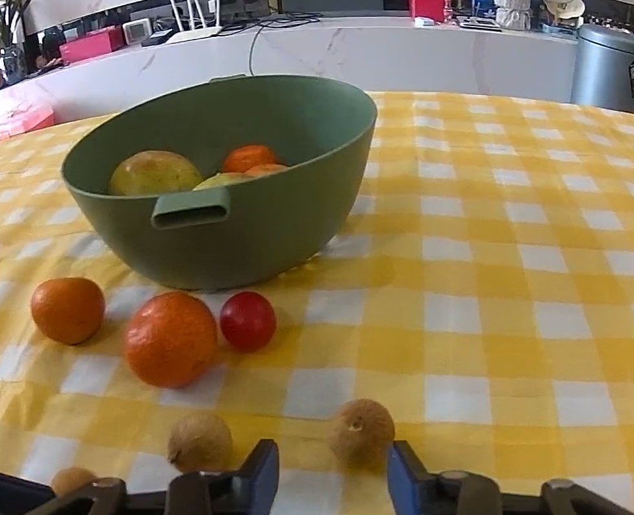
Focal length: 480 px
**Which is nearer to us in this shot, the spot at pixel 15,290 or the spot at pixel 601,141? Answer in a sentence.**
Looking at the spot at pixel 15,290 and the spot at pixel 601,141, what sits nearer the lens is the spot at pixel 15,290.

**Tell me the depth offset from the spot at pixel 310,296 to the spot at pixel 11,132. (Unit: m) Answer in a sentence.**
Along the viewing axis, the spot at pixel 11,132 lies beyond the spot at pixel 310,296 by 1.407 m.

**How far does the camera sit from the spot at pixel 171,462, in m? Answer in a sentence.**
The camera is separated from the spot at pixel 171,462 by 0.174 m.

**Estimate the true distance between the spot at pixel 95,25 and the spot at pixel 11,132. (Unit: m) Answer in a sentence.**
The vector from the spot at pixel 95,25 to the spot at pixel 11,132 has a length of 0.606 m.

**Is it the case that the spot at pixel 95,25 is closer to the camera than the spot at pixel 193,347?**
no

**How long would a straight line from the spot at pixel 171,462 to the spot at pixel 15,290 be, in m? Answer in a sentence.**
In the real scene, the spot at pixel 171,462 and the spot at pixel 15,290 are separated by 0.214 m, point to point.

